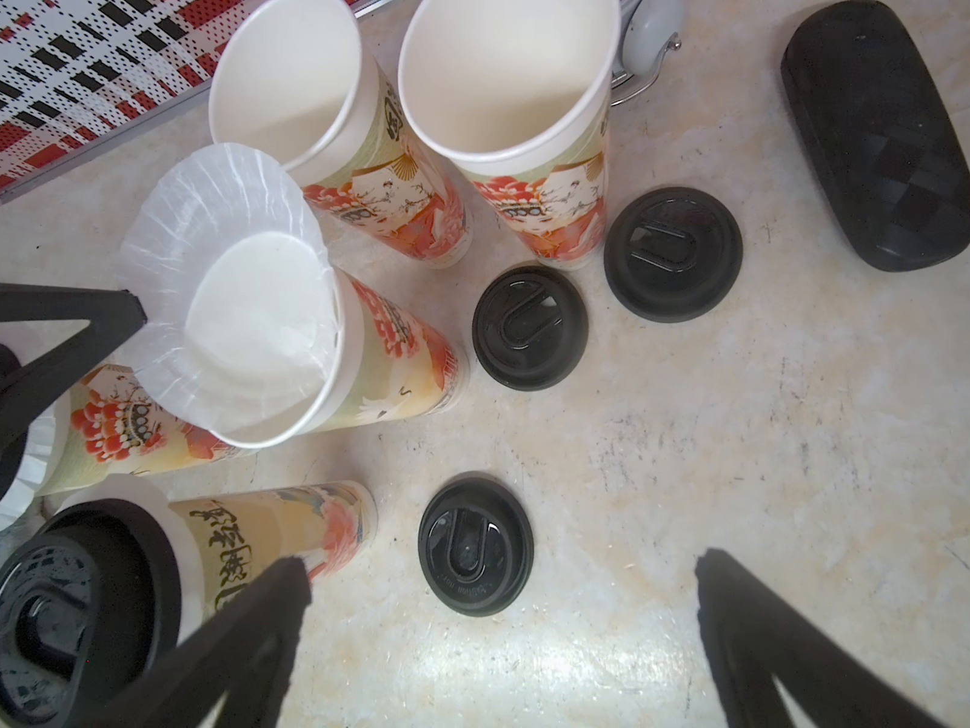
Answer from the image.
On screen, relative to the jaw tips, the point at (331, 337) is higher.
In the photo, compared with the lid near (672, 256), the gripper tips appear lower.
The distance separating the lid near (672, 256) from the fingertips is 9.6 inches.
